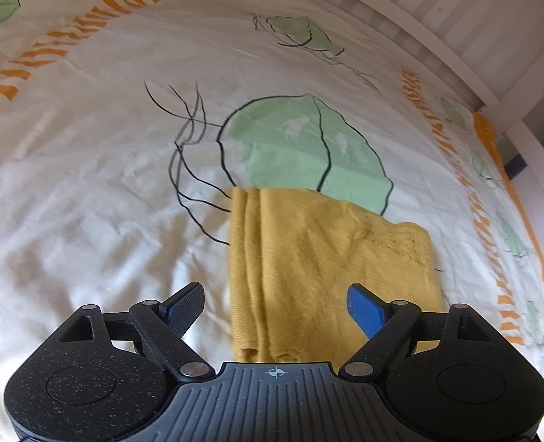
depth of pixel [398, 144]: 18 inches.
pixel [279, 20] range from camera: 24 inches.
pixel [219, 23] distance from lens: 18 inches.
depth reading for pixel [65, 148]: 7 inches.
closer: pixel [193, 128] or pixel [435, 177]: Pixel [193, 128].
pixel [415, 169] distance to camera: 17 inches.
